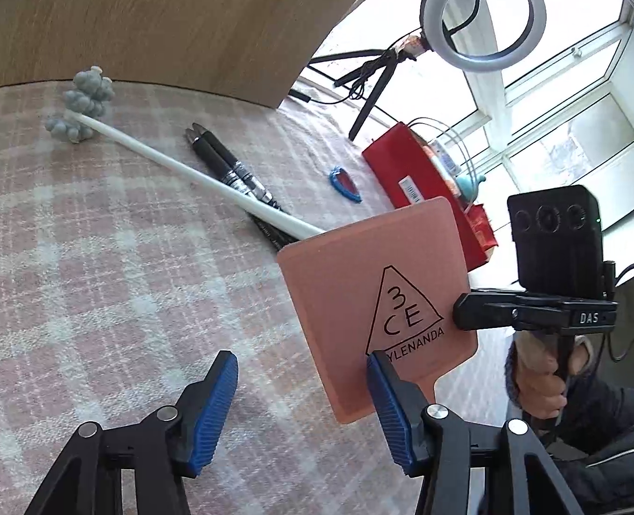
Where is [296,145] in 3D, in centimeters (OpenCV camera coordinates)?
(-2.2, -12.8, 31.0)

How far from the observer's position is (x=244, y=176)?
8.21 inches

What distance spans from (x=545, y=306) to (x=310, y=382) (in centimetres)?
15.2

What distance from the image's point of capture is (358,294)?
117 mm

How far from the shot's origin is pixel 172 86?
214 millimetres

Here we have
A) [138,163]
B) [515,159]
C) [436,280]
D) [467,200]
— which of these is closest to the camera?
[436,280]

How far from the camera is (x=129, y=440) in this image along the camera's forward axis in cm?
5.7

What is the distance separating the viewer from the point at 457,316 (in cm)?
12.6

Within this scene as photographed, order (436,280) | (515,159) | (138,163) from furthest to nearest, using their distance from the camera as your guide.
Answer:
(515,159), (138,163), (436,280)

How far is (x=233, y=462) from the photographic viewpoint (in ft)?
0.363

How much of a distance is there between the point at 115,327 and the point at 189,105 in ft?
0.680

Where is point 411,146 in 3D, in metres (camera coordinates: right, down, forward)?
(0.143, -0.169, 0.396)

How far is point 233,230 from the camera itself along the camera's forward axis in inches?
7.35

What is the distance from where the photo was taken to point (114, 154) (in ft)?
0.476

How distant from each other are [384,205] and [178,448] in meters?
0.391

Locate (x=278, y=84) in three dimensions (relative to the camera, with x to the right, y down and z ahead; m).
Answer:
(-0.042, -0.206, 0.293)

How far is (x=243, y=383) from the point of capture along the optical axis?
0.139m

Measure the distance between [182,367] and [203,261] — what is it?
0.210 feet

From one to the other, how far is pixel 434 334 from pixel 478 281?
656 millimetres

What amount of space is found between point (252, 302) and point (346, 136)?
369 mm

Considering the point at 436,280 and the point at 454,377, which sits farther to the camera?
the point at 454,377

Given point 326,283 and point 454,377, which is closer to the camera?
point 326,283
